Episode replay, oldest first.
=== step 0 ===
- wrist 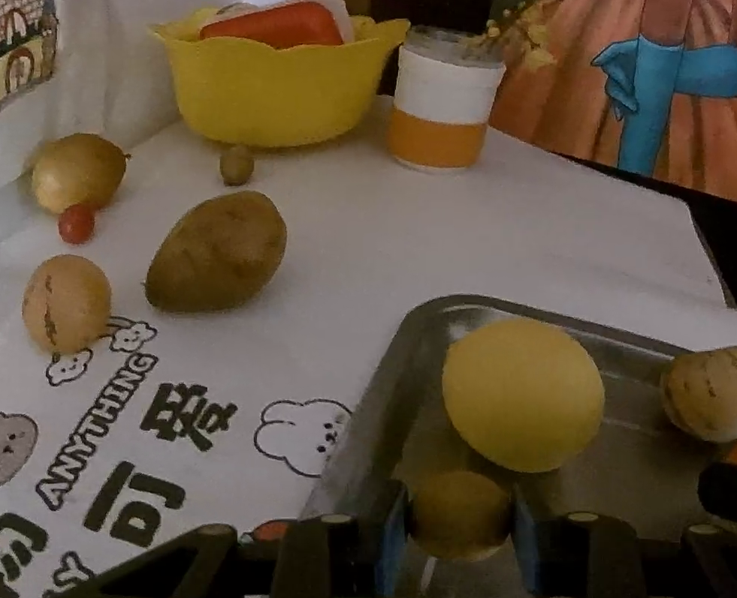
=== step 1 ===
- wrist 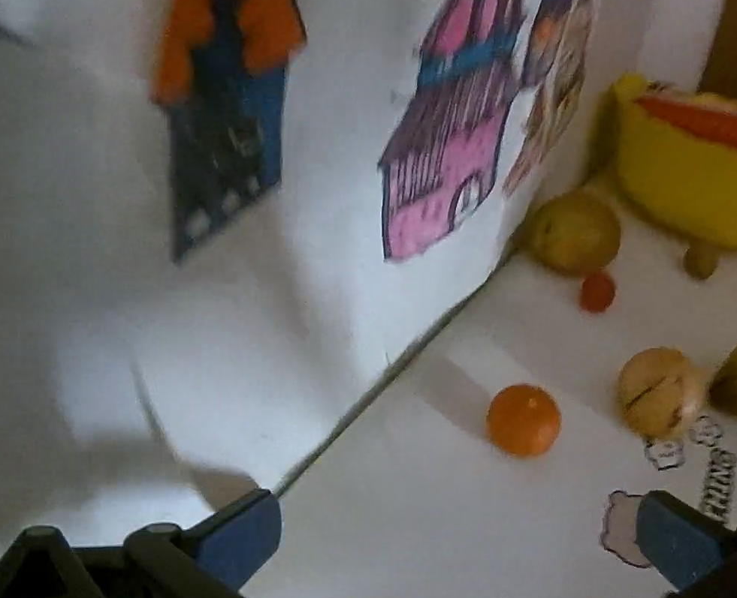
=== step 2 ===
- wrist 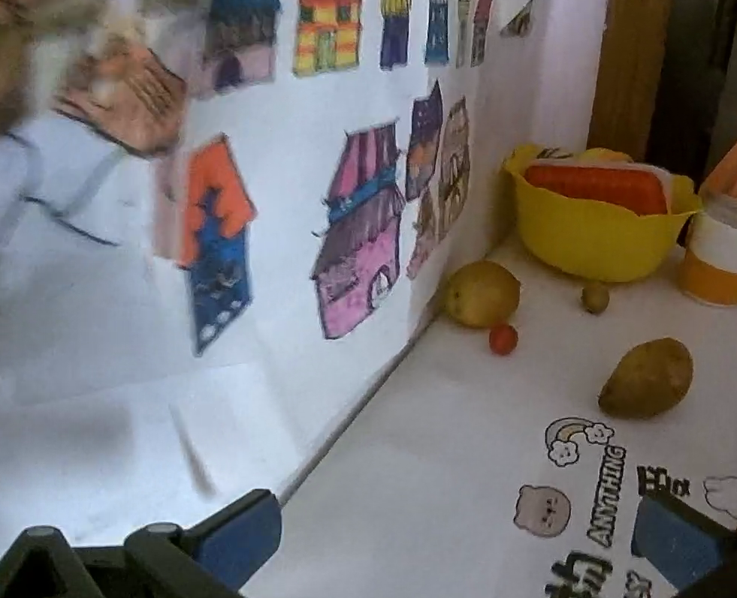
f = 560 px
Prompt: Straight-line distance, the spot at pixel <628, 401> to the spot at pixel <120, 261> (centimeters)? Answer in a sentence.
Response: Between the spot at pixel <628, 401> and the spot at pixel <120, 261>, the distance is 32.1 cm.

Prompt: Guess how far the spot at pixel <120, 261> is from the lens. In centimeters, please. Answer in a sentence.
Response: The spot at pixel <120, 261> is at a depth of 16.8 cm.

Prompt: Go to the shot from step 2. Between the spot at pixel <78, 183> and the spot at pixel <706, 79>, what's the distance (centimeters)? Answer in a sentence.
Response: The Euclidean distance from the spot at pixel <78, 183> to the spot at pixel <706, 79> measures 87.4 cm.

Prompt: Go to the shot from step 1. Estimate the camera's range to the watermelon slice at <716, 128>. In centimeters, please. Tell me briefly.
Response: The depth of the watermelon slice at <716, 128> is 38.1 cm.

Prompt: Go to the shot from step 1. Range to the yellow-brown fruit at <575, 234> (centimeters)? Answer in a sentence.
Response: In camera coordinates, the yellow-brown fruit at <575, 234> has a depth of 33.2 cm.

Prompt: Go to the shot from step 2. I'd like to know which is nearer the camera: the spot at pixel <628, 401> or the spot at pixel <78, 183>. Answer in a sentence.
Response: In the comparison between the spot at pixel <628, 401> and the spot at pixel <78, 183>, the closer to the camera is the spot at pixel <78, 183>.

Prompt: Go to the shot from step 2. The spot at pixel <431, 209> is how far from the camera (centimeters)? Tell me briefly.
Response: The depth of the spot at pixel <431, 209> is 36.0 cm.

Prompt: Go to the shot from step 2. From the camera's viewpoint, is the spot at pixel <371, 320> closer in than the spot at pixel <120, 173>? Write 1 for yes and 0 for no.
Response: 0

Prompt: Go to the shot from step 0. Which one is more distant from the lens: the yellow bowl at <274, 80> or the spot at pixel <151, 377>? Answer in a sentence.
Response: For the yellow bowl at <274, 80> versus the spot at pixel <151, 377>, the deeper object is the yellow bowl at <274, 80>.

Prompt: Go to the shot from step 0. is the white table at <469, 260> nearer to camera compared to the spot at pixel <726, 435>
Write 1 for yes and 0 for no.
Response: 0

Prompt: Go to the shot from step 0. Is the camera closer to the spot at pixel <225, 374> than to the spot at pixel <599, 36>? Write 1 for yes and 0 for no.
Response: 1

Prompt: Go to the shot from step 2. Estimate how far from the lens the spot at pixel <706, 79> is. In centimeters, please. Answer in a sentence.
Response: Looking through the camera, the spot at pixel <706, 79> is about 70.2 cm away.

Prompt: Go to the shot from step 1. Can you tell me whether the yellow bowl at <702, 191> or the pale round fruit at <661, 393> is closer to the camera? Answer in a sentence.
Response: Between the yellow bowl at <702, 191> and the pale round fruit at <661, 393>, the one more in the foreground is the pale round fruit.

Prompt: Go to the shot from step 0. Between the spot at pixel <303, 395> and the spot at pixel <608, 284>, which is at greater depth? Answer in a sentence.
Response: Of the spot at pixel <303, 395> and the spot at pixel <608, 284>, the more remote from the camera is the spot at pixel <608, 284>.

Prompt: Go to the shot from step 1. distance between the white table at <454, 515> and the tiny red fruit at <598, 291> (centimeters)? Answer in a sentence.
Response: A straight line from the white table at <454, 515> to the tiny red fruit at <598, 291> would be 17.8 cm long.

